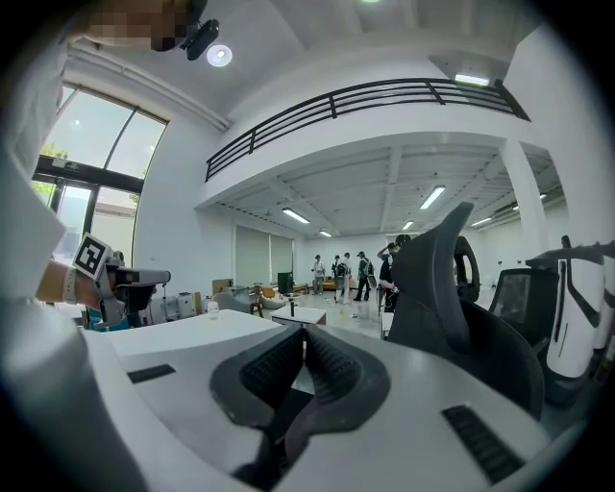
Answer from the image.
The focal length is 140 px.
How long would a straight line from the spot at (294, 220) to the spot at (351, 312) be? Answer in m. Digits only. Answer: 3.45
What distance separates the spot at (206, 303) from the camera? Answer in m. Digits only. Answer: 2.53
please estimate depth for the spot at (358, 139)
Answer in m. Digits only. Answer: 1.26
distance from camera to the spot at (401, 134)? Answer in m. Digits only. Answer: 1.07
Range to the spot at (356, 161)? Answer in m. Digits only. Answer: 1.96
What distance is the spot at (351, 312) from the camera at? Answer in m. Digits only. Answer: 3.57
